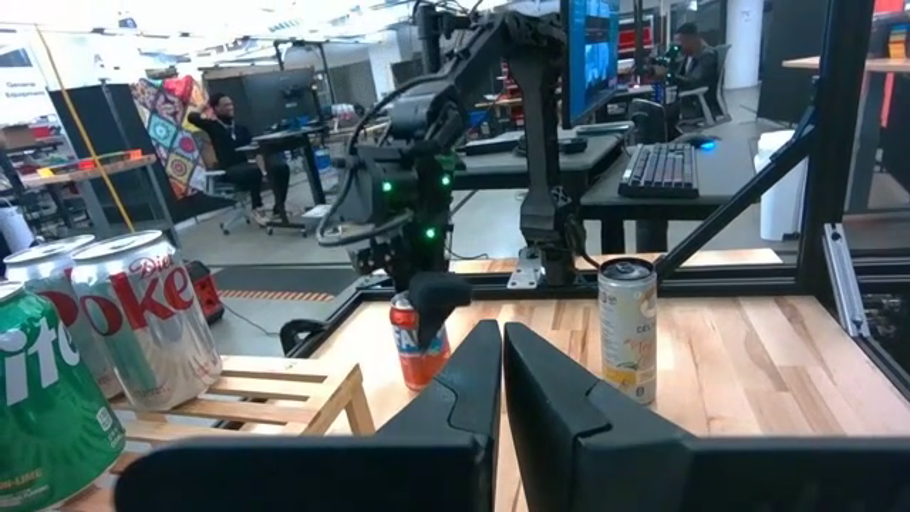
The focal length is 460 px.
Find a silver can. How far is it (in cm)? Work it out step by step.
Location: (627, 278)
Opposite edges: (602, 330), (656, 330)
Apparent size = 656 − 602 = 54 px
Actual size ≈ 5.4 cm
Distance = focal length × actual size ÷ apparent size = 460 × 5.4 ÷ 54 = 46.0 cm
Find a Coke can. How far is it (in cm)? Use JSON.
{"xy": [131, 276], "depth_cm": 29.6}
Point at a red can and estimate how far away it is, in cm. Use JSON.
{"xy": [421, 361], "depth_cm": 55.8}
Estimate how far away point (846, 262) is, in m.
0.585
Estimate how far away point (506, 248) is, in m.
3.095
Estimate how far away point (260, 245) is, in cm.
421.1
